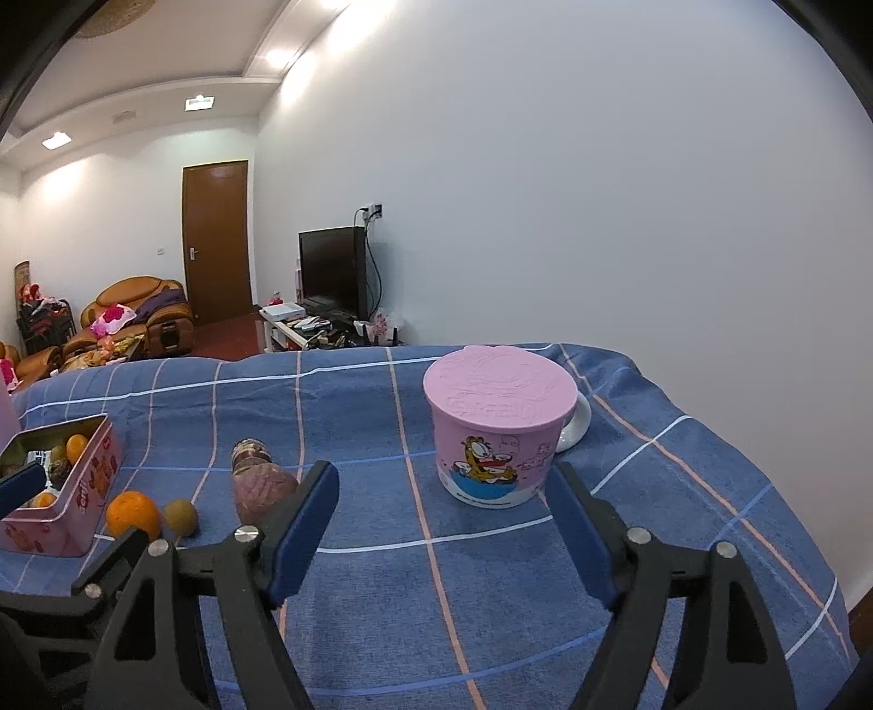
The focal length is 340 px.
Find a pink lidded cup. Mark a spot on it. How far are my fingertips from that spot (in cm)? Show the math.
Where the fingertips would meet: pixel (442, 469), depth ≈ 12.9 cm
Pink lidded cup: pixel (500, 426), depth ≈ 17.9 cm
Ahead = object depth - fingertip depth = 17.9 - 12.9 = 5.0 cm
Right of the fingertips ≈ 3.1 cm
Down from the fingertips ≈ -0.9 cm
Distance = √(ahead² + right² + down²) = √(5.0² + 3.1² + (-0.9)²) = 6.0 cm
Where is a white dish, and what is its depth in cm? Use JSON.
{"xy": [576, 423], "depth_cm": 25.7}
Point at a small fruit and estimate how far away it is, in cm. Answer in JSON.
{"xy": [180, 516], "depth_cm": 15.9}
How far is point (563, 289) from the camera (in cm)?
89.9
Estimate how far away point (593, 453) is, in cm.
23.9
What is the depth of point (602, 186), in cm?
71.1
